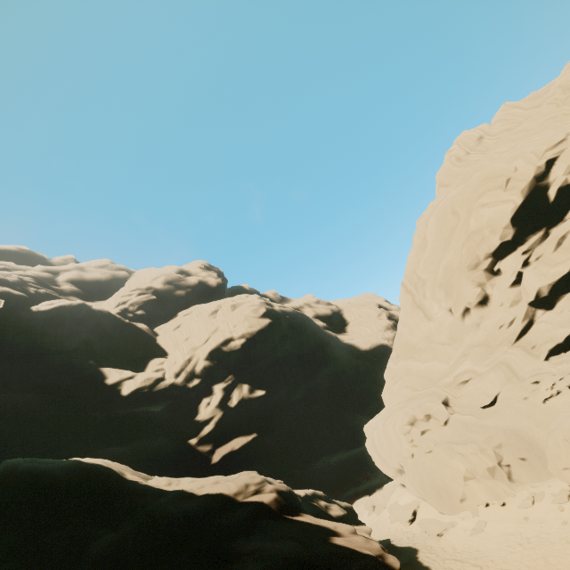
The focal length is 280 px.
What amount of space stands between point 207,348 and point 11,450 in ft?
80.5

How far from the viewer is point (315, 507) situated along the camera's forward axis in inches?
551

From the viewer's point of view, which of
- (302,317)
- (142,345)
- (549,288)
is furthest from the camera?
(302,317)

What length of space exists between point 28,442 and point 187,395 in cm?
1892

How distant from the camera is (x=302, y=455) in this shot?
141ft

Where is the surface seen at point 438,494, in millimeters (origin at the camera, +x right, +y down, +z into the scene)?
(9695, 13235, 17984)

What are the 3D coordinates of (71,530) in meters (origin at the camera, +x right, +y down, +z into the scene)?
(-6.58, 7.57, 8.79)

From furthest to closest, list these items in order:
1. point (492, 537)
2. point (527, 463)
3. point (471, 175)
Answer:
point (471, 175) → point (527, 463) → point (492, 537)

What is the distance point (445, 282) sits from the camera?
2294 cm

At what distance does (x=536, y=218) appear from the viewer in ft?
63.1

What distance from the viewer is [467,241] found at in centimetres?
2139

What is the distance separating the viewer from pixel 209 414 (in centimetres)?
4259

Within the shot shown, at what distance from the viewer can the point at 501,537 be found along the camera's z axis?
1399 cm

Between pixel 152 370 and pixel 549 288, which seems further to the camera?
pixel 152 370

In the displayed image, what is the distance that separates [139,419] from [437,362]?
40.8 meters

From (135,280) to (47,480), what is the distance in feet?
231

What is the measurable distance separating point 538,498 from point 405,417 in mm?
7976

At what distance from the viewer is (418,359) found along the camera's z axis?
25438 mm

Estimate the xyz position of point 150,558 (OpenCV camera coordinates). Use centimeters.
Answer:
(-387, 785, 816)

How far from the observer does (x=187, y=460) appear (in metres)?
36.3

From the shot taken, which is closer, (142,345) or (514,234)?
(514,234)

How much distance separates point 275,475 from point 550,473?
35.4m

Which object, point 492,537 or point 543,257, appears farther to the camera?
point 543,257
